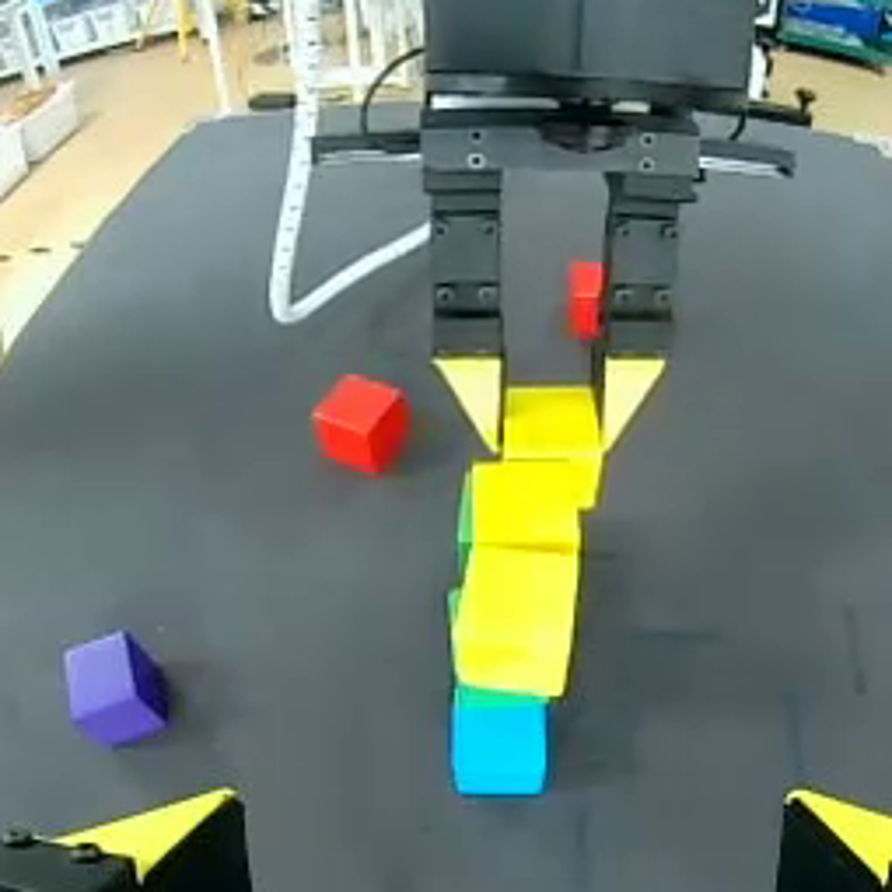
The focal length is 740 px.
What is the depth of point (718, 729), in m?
0.269
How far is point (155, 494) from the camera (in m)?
0.324
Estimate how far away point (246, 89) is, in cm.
251.4
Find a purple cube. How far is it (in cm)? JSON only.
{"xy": [117, 694], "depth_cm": 23.3}
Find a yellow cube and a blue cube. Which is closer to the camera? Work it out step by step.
Yellow cube: pixel (512, 613), depth ≈ 19.4 cm
Blue cube: pixel (498, 729), depth ≈ 23.5 cm
Depths: 19.4 < 23.5
Closer to the camera: yellow cube
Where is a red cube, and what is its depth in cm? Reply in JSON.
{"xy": [365, 414], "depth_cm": 31.6}
